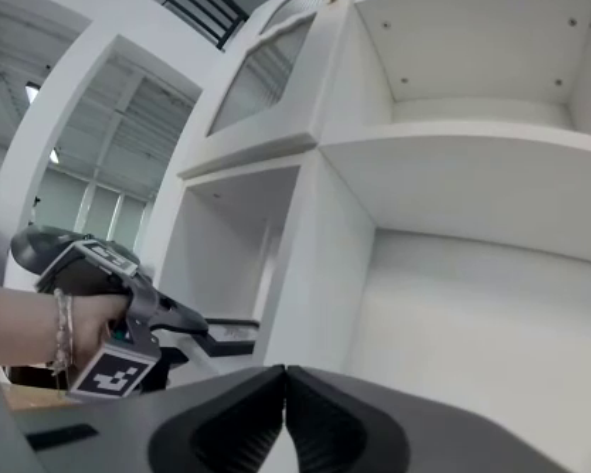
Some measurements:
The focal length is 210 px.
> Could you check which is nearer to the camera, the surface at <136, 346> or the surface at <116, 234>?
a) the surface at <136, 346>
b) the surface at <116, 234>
a
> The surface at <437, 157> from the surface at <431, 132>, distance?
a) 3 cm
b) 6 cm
a
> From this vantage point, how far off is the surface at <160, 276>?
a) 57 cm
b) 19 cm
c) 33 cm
c
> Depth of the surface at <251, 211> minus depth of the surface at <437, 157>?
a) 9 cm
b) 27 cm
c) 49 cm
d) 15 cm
b
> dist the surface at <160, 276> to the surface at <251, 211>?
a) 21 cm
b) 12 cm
a
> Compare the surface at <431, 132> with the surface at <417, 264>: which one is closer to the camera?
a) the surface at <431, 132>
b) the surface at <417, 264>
a
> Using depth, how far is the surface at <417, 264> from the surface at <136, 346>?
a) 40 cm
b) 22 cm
a
